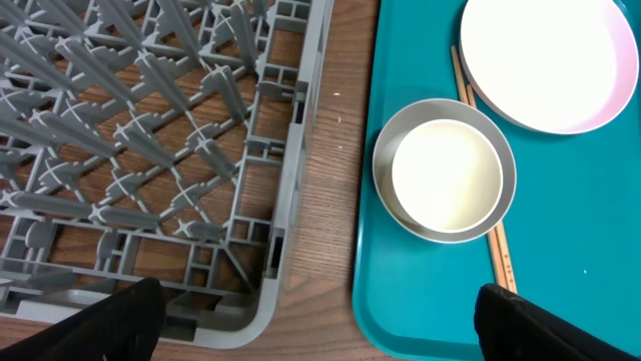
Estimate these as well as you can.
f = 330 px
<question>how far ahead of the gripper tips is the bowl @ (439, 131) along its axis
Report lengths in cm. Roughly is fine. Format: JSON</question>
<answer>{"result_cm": 14}</answer>
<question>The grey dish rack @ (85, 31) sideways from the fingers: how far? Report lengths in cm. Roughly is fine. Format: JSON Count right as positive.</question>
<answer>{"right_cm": -21}</answer>
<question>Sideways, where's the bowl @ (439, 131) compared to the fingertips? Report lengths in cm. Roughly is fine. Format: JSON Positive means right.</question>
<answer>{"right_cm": 8}</answer>
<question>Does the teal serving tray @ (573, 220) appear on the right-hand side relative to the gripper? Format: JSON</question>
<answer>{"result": true}</answer>
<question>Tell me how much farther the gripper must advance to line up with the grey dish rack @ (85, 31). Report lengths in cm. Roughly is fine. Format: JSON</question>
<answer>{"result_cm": 25}</answer>
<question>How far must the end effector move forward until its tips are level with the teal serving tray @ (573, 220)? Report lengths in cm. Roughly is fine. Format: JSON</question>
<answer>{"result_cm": 20}</answer>
